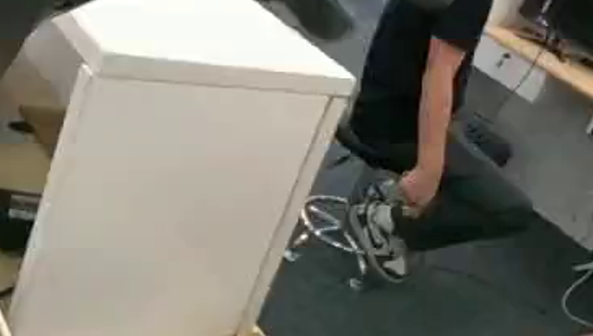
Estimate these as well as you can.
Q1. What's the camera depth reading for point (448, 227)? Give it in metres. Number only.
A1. 2.03

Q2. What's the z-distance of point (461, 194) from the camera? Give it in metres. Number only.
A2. 1.97

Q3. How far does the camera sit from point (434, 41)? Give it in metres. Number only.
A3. 1.80

